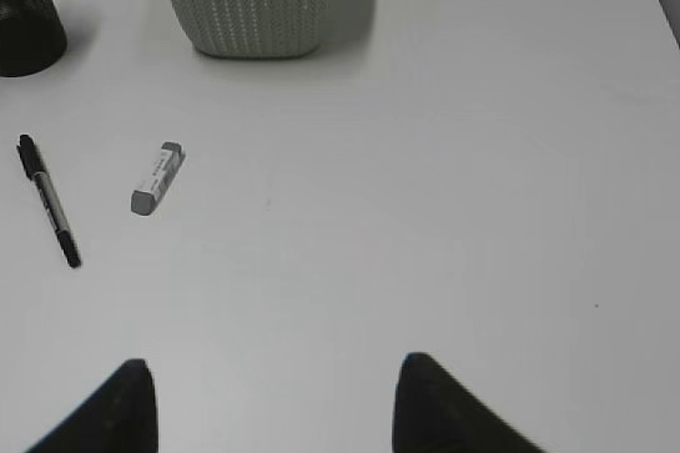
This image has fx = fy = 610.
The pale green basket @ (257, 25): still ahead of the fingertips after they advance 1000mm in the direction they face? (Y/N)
N

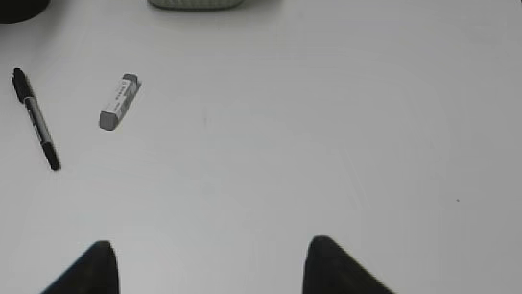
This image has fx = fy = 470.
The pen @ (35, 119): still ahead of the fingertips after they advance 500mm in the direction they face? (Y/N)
N

